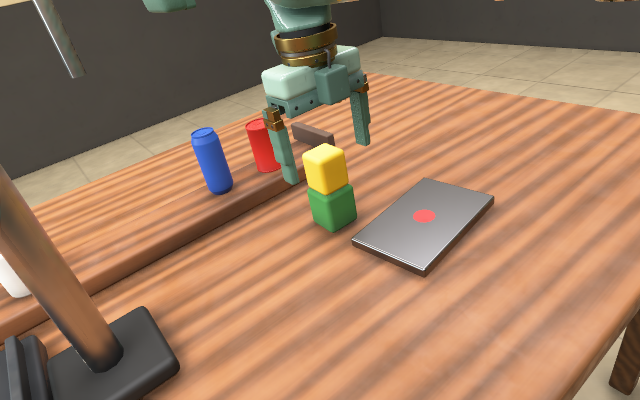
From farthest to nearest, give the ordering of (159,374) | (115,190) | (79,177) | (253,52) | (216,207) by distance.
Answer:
(253,52)
(79,177)
(115,190)
(216,207)
(159,374)

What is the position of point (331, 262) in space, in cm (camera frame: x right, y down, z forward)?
(1.8, 10.0, 65.8)

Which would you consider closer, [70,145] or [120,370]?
[120,370]

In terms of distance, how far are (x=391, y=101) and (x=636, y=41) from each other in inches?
127.34

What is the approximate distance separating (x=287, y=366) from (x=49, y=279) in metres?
0.285

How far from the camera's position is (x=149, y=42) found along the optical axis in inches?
144.59

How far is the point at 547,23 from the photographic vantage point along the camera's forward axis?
3711 millimetres

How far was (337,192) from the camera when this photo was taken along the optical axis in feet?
2.267

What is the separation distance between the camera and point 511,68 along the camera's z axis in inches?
137.93

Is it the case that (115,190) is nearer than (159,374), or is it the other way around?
(159,374)

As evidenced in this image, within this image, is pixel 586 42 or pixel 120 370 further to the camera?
pixel 586 42

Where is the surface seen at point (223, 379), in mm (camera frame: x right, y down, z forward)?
(-120, 223, 511)

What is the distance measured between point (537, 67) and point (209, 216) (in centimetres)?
350.4

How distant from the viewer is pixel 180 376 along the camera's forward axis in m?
0.527

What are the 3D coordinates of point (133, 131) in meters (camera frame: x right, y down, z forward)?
(-1.738, -0.639, 3.839)

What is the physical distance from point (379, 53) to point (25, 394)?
470.9 cm

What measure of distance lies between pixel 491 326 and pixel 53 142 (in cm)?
390.8

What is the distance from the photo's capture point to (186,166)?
107.3 centimetres

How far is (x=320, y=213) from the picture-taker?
0.715 meters

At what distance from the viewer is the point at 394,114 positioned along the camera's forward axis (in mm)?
1117

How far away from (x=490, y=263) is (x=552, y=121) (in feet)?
1.656

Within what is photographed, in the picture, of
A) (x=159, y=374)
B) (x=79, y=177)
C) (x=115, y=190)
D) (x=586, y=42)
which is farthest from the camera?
(x=586, y=42)

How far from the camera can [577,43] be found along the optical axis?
3595 millimetres
